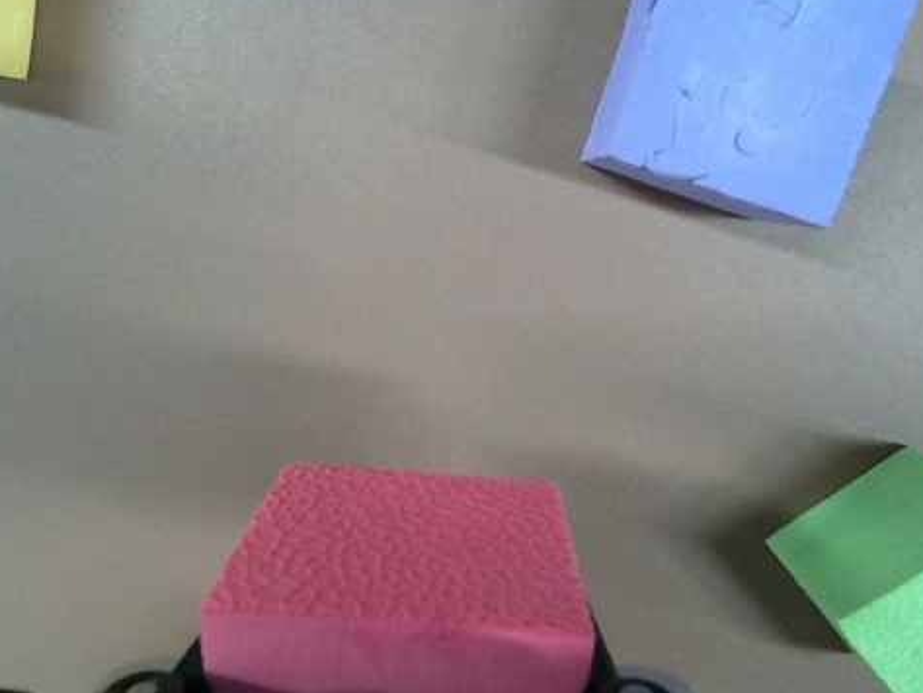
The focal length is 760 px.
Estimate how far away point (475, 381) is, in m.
0.270
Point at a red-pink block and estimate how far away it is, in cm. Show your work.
Location: (397, 629)
Edge pixels: (203, 642), (594, 642)
Span in the image = 594 - 203 = 391 px
Real span: about 5.9 cm
Distance = focal length * real span / span in the image = 760 * 5.9 / 391 = 11.5 cm
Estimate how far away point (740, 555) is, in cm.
27.9
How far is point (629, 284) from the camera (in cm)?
25.9
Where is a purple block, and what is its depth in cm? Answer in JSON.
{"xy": [756, 53], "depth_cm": 18.6}
